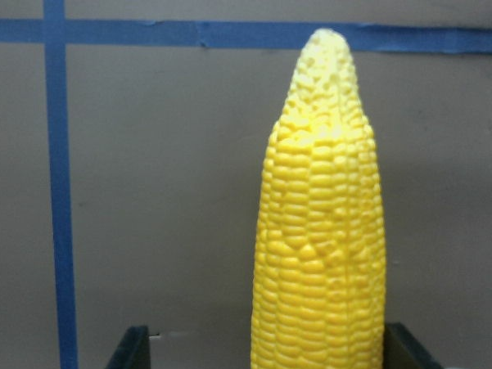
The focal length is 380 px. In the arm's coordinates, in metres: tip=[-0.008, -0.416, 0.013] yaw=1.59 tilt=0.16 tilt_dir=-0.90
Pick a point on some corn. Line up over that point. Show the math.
Corn: at (320, 267)
Going straight down, the gripper lands at: (261, 333)
Offset right in the image: about 0.020 m
Offset up in the image: about 0.043 m
Image right, in the arm's axes = (cos(yaw), sin(yaw)) = (cos(1.59), sin(1.59)) = (-0.019, 1.000)
Image up, in the arm's axes = (-sin(yaw), cos(yaw)) = (-1.000, -0.019)
Move = offset right * image right + offset up * image up = 0.020 * (-0.019, 1.000) + 0.043 * (-1.000, -0.019) = (-0.043, 0.019) m
New position = tip + move = (-0.008, -0.416) + (-0.043, 0.019) = (-0.051, -0.397) m
Length of the move = sqrt((-0.043)^2 + 0.019^2) = 0.047 m
Lined up before moving (within 0.02 m)? 0.047 >= 0.02, so no
